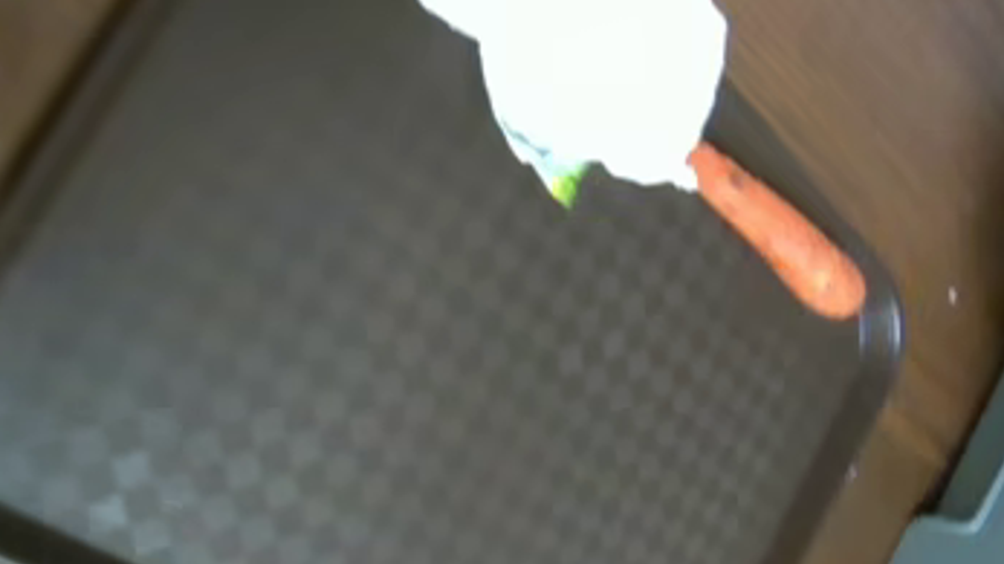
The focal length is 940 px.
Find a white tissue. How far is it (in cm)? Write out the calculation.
Location: (588, 15)
Opposite edges: (488, 89), (724, 30)
Apparent size = sqrt((724 - 488)^2 + (89 - 30)^2) = 243 px
Physical size ≈ 9.1 cm
Distance = focal length * physical size / apparent size = 940 * 9.1 / 243 = 35.2 cm
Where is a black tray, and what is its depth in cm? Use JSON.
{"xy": [420, 426], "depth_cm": 37.0}
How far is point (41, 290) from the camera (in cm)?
29.5
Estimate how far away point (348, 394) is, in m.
0.35
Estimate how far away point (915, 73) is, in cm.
48.2
